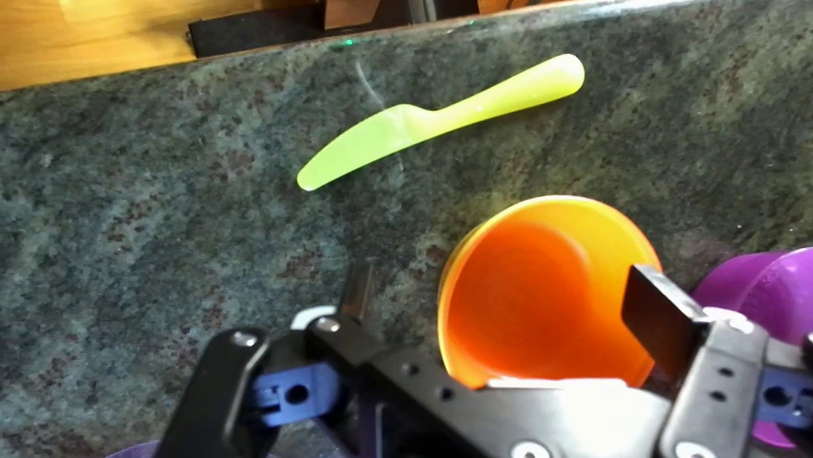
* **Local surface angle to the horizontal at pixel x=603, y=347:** 62°
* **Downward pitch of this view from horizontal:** 77°
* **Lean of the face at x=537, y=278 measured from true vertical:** 78°
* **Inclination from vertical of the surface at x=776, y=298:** 86°
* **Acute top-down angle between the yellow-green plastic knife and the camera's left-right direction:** 20°
